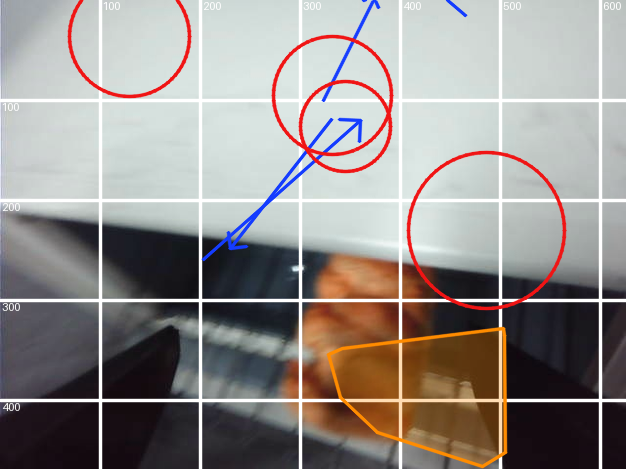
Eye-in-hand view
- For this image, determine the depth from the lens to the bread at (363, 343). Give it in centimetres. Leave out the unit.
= 17.4
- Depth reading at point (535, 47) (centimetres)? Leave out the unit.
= 12.6
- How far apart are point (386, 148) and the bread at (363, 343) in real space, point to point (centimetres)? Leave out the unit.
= 8.5
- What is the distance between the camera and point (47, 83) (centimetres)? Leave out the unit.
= 20.9
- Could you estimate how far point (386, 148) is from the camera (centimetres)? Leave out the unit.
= 12.0
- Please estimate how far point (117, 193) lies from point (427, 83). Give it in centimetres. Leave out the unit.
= 10.3
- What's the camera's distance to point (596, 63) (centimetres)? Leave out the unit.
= 11.5
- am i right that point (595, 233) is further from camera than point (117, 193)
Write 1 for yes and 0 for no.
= 0
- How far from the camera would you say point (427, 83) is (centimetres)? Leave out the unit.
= 13.1
